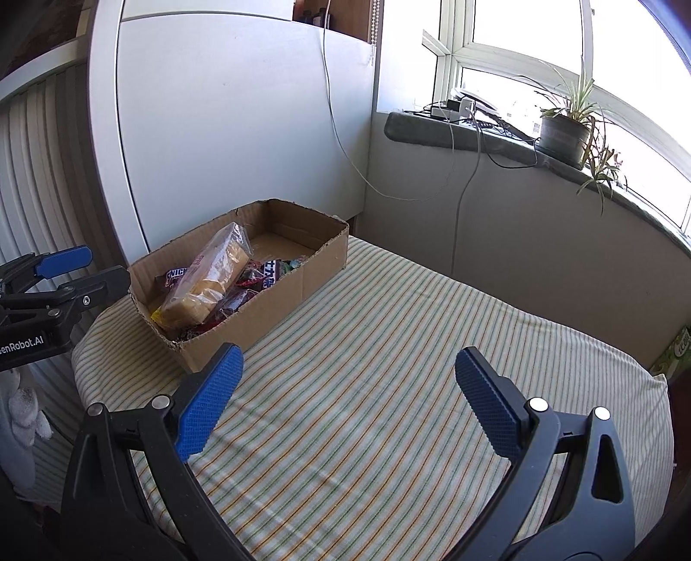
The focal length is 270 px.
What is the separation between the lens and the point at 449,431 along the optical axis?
0.19 m

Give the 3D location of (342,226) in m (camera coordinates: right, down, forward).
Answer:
(-0.006, -0.061, 0.347)

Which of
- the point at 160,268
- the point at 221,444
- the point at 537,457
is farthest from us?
the point at 160,268

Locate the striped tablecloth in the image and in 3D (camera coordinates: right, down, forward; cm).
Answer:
(388,389), at (3.9, 10.9, 23.0)

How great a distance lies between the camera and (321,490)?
0.15 metres

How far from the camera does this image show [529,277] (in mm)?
582

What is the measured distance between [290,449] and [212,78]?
1.540 feet

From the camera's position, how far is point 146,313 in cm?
22.5

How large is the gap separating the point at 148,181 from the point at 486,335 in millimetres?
488

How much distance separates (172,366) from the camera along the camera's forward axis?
0.720 ft

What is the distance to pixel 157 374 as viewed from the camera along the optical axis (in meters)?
0.21

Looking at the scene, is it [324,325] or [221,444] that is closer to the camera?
[221,444]

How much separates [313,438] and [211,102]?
446 mm

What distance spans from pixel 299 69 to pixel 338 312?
0.46 metres

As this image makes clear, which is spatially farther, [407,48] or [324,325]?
[407,48]

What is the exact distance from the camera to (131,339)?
0.23 meters

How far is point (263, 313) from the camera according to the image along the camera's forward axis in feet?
0.81

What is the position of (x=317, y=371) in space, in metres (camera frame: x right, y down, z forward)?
(-0.028, 0.094, 0.241)
